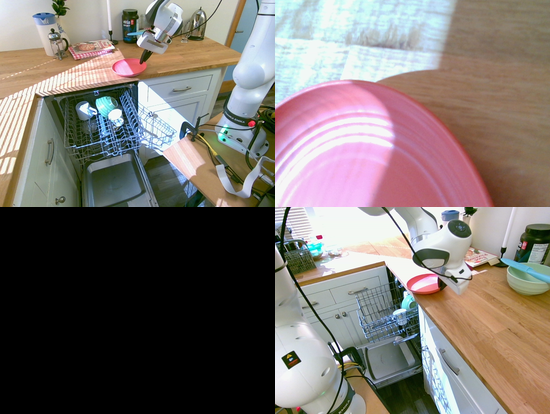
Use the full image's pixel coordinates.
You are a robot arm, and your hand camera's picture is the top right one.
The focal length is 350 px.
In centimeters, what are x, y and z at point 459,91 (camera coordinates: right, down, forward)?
(2.6, -0.7, 18.8)

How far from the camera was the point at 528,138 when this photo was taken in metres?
0.17

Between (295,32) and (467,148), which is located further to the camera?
(295,32)

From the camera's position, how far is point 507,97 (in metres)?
0.17

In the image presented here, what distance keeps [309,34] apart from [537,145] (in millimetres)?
175

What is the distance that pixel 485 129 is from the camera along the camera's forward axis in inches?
6.95

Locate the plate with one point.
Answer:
[361, 169]

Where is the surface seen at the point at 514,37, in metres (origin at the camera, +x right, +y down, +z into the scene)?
(0.053, -0.035, 0.181)

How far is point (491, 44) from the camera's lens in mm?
185

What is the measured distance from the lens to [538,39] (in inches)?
6.88

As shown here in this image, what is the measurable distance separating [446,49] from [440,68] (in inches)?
0.44

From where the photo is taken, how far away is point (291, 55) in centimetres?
25.7

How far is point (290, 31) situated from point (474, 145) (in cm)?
16.9

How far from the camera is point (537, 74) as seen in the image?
17.1 centimetres

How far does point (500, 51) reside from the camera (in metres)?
0.18

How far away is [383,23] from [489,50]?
7.4 cm
